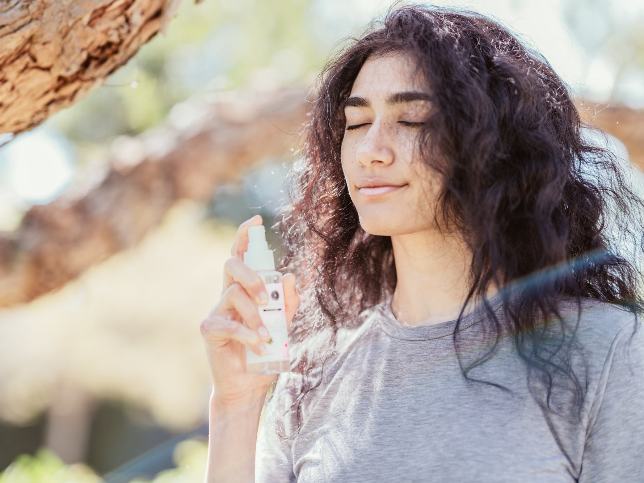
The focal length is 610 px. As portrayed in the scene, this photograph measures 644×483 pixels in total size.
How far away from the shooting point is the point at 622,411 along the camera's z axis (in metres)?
1.18

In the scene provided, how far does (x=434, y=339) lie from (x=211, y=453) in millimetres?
621

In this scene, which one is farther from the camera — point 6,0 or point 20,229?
point 20,229

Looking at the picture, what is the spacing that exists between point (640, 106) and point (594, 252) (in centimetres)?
352

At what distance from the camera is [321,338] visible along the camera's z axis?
1.79m

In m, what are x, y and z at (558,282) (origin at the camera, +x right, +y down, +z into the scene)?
(0.54, 0.10, 1.40)

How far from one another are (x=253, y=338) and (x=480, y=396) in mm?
502

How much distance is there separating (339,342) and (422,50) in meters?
0.82

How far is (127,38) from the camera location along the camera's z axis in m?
1.58

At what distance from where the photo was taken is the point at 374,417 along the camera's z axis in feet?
4.66

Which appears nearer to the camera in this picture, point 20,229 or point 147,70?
point 20,229

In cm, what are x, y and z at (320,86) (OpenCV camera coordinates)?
(-1, -49, 191)

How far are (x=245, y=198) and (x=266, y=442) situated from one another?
12.1m

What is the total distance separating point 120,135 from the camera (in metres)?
13.1

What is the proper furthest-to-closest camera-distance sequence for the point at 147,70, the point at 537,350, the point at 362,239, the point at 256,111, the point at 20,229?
the point at 147,70 > the point at 256,111 > the point at 20,229 > the point at 362,239 > the point at 537,350

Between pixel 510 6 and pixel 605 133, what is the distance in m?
3.95

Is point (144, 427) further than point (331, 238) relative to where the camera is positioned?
Yes

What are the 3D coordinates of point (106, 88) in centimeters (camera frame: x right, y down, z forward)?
(-457, -324, 1289)

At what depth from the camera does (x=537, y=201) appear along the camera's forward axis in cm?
141

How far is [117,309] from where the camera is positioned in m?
10.5

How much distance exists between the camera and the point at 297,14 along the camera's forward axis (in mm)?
8513

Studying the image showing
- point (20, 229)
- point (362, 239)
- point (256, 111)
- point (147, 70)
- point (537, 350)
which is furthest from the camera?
point (147, 70)

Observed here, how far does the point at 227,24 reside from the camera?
9169 mm
